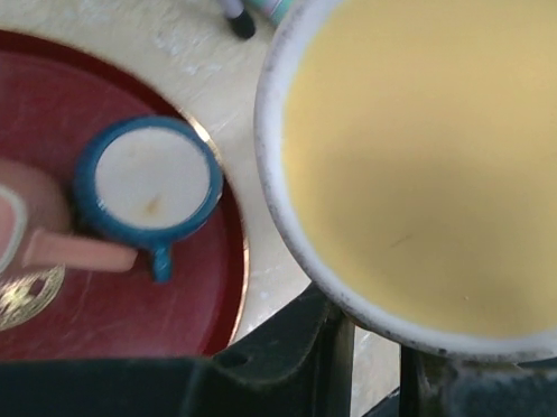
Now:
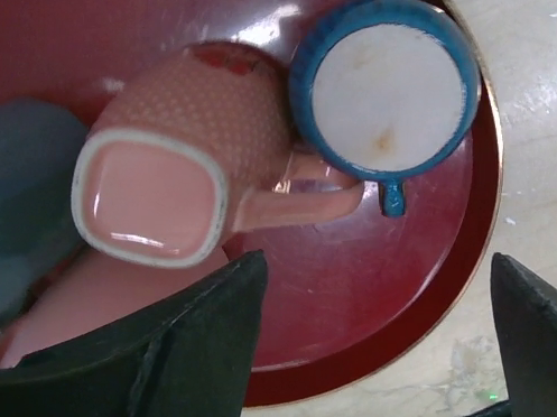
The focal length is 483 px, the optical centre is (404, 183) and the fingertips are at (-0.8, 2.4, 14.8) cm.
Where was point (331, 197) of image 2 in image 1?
[107, 249]
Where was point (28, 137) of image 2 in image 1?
out of view
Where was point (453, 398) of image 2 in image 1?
out of view
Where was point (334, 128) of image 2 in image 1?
[112, 197]
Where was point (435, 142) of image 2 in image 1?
[191, 206]
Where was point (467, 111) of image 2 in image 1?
[214, 182]
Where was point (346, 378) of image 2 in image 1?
out of view
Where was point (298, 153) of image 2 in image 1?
[77, 232]
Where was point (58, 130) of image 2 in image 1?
out of view
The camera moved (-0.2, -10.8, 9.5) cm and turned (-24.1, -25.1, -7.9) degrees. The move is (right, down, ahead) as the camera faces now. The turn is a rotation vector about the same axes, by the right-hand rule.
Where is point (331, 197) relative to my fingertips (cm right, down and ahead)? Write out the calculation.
Same point in image 1: (107, 249)
Lens distortion: small
Corrected for the turn = (107, 249) rotated by (24.1, 25.1, 7.9) degrees = (352, 20)
Shift in y = 20 - 197 = -177 px
Pixels from centre = 20 - 183 = -163 px
Depth = (focal length × move down - pixels from centre × move ahead) / shift = (483 × (-10.8) - (-163) × 9.5) / (-177) = (-5216.4 - (-1548.5)) / (-177) = -3667.9 / (-177) = 20.7 cm
Right of the camera = (x - centre x) × depth / focal length = (331 - 404) × 20.7 / 483 = -3.1 cm
Down from the camera = (y - centre y) × depth / focal length = (197 - 183) × 20.7 / 483 = 0.6 cm
From the fingertips = (right, down, depth) - fingertips = (-3.1, 0.6, 20.7) - (-0.8, 2.4, 14.8) = (-2.3, -1.8, 5.9) cm
Between the fingers? no
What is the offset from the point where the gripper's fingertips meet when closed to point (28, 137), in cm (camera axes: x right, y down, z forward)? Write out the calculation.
Same point in image 1: out of view, so can't triangulate
Estimated depth ≈ 22.0 cm
Right of the camera ≈ -17.4 cm
Down from the camera ≈ -2.1 cm
From the fingertips = (right, down, depth) - fingertips = (-17.4, -2.1, 22.0) - (-0.8, 2.4, 14.8) = (-16.6, -4.5, 7.2) cm
Between the fingers? no
